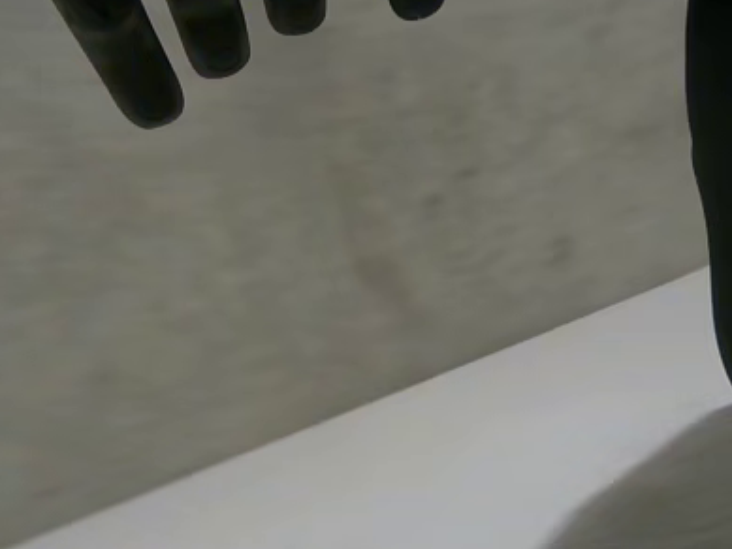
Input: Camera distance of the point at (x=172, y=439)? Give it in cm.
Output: around 61.8 cm
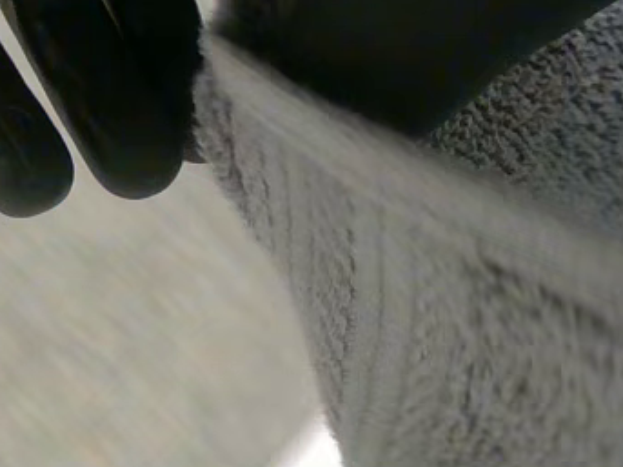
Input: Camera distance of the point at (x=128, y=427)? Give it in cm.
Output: around 67.2 cm
